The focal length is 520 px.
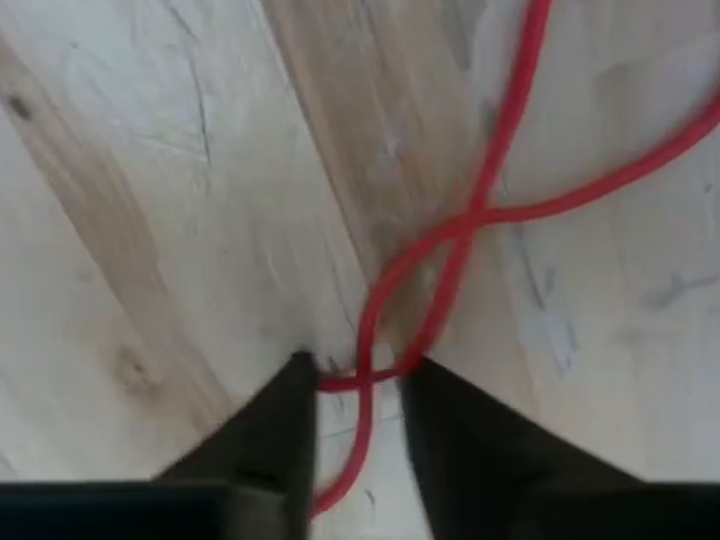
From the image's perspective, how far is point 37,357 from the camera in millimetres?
93

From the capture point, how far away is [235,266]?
0.09 metres

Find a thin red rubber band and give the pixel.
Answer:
(548, 208)

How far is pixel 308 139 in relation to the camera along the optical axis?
0.261ft

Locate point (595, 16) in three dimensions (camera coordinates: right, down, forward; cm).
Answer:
(3.2, -3.5, 7.5)

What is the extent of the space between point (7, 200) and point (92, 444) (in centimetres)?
5.3

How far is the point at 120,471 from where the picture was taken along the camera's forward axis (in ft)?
0.35

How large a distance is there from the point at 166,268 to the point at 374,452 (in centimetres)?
5.6

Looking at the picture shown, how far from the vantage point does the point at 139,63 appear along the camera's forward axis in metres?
0.07

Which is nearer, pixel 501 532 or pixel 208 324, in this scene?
pixel 501 532

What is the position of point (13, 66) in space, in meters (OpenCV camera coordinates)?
(-0.051, -0.030, 0.072)

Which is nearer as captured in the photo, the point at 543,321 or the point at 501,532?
the point at 501,532

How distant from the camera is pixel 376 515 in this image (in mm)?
115

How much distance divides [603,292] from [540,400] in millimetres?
24

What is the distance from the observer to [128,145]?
0.255ft

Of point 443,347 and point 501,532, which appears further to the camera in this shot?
point 443,347

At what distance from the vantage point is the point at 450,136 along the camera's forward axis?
0.08 m
